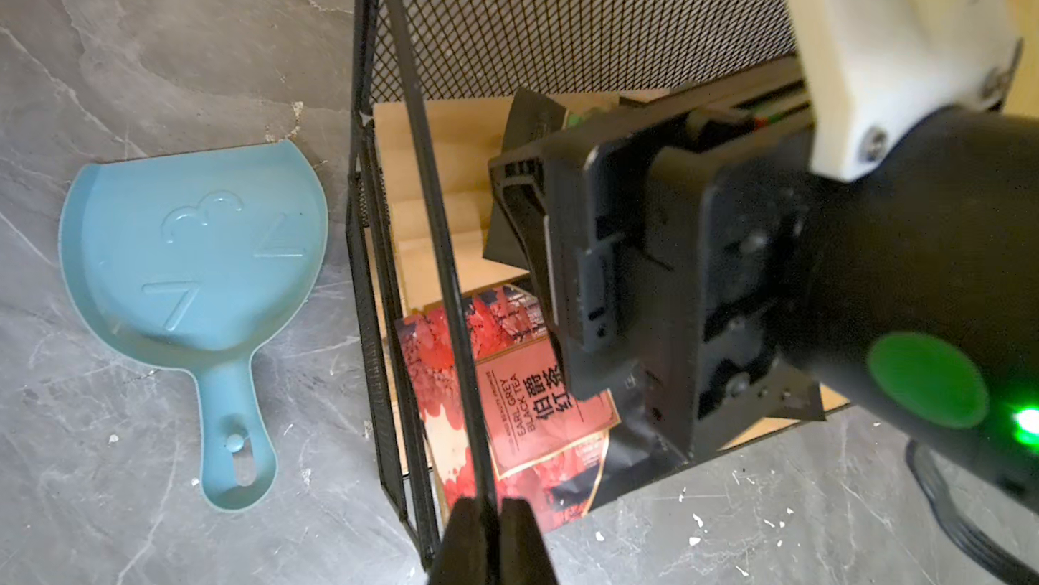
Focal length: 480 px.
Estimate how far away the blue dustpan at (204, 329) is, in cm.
27.2
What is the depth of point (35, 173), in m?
0.287
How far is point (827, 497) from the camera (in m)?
0.393
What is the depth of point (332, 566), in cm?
28.6
